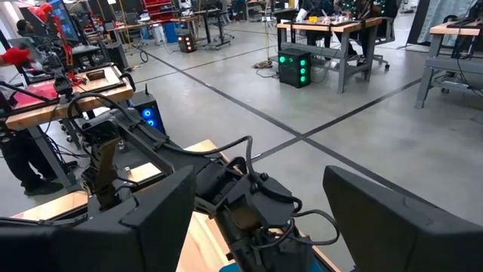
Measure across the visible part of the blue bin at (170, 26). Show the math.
Actual span: about 49.1 cm
Opposite edges: (169, 23), (171, 42)
Span in the image = sqrt((171 - 169)^2 + (42 - 23)^2) = 19 px
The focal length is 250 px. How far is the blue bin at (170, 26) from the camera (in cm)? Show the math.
Distance = focal length * actual span / span in the image = 250 * 49.1 / 19 = 646.1 cm
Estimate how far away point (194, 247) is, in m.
0.59
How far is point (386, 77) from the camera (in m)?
3.62
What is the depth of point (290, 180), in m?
1.98
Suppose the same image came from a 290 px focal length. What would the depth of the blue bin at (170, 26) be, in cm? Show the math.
Distance = focal length * actual span / span in the image = 290 * 49.1 / 19 = 749.4 cm
